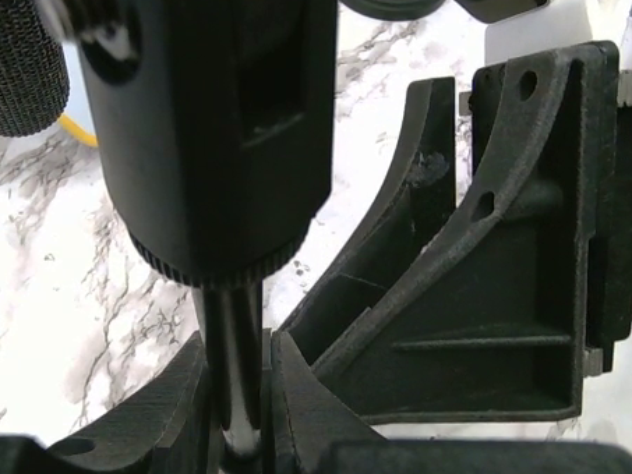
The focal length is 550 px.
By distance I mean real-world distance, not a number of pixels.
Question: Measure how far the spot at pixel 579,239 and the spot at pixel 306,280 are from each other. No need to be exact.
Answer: 9 inches

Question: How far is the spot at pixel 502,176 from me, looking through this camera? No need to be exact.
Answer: 6 inches

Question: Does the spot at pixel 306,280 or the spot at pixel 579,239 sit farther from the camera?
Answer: The spot at pixel 306,280

